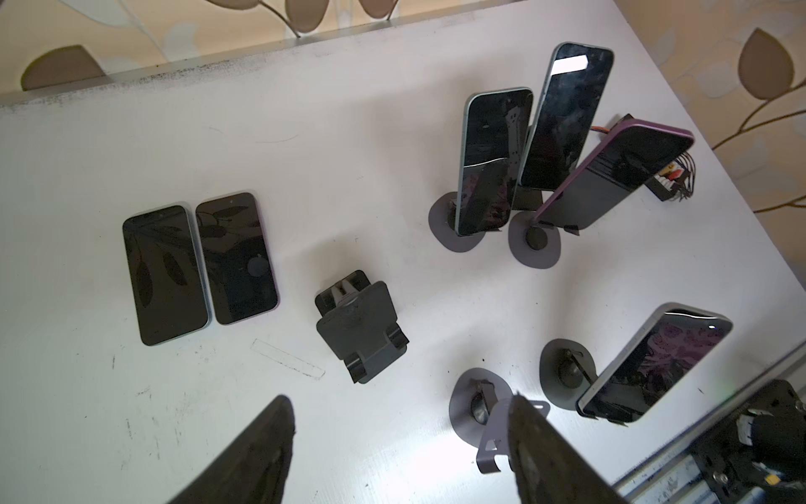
end effector to the empty black stand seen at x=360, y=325 axial:
0.141 meters.
the empty black stand left/right of gripper:
Left.
